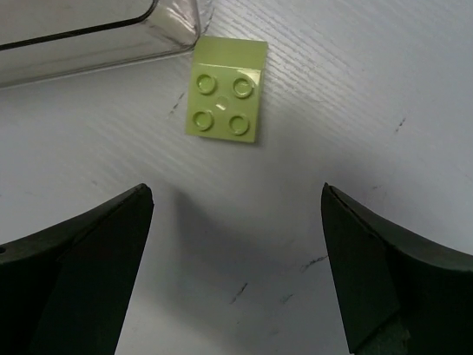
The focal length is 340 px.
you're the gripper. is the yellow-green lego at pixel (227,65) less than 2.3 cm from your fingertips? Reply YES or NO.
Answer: NO
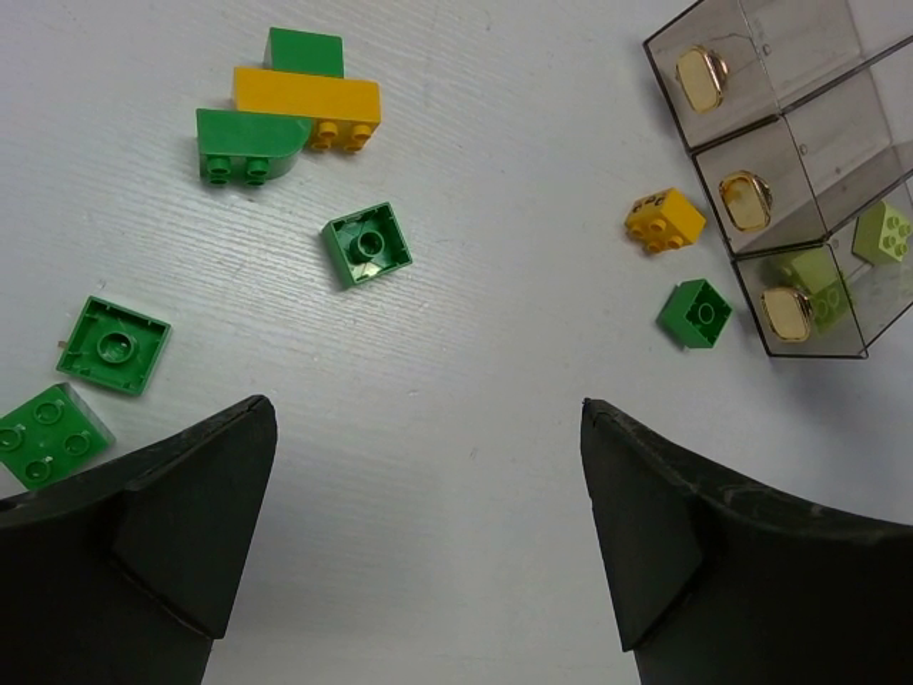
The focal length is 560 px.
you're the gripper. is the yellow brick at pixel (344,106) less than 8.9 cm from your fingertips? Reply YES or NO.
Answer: NO
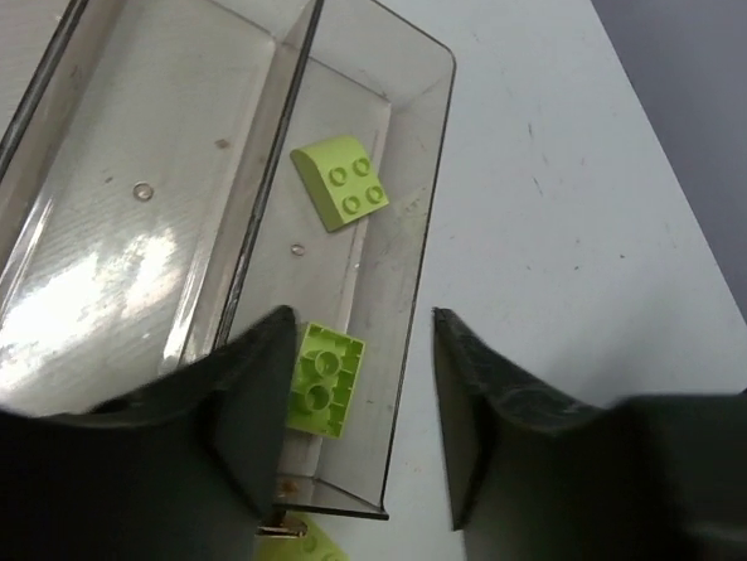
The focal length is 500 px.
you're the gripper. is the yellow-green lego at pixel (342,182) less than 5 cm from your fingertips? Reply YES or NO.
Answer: NO
